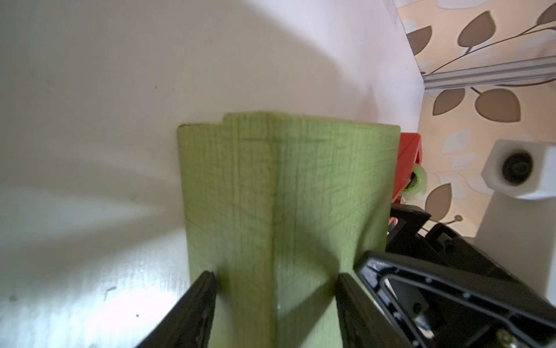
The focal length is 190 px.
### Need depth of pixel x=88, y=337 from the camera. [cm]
9.1 cm

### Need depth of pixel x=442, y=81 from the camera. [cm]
55.2 cm

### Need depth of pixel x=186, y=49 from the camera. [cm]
10.3 cm

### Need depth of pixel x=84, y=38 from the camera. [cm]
7.6 cm

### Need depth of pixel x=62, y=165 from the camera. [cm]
7.7 cm

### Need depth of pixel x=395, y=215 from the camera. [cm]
17.9 cm

